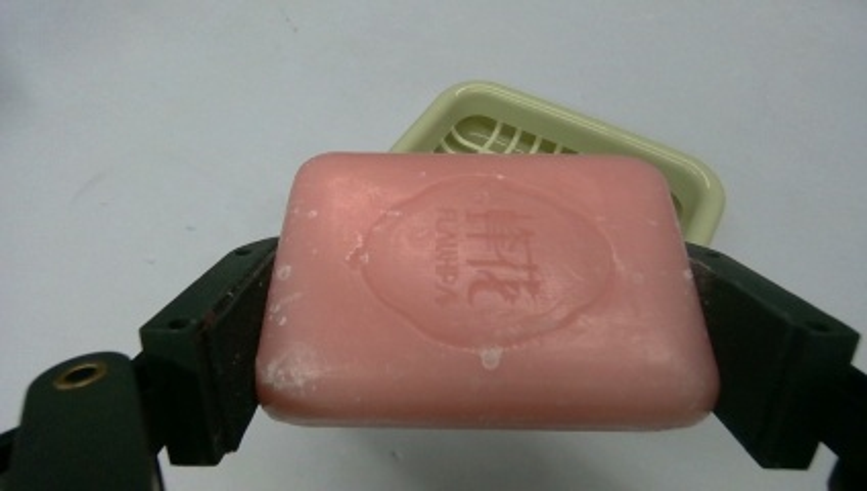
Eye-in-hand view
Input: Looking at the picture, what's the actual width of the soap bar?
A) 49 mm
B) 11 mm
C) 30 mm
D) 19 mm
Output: A)
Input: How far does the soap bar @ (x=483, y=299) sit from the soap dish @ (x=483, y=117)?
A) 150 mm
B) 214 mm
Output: A)
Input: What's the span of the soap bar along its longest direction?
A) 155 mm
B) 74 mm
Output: B)
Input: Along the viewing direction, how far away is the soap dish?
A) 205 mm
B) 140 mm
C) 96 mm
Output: A)
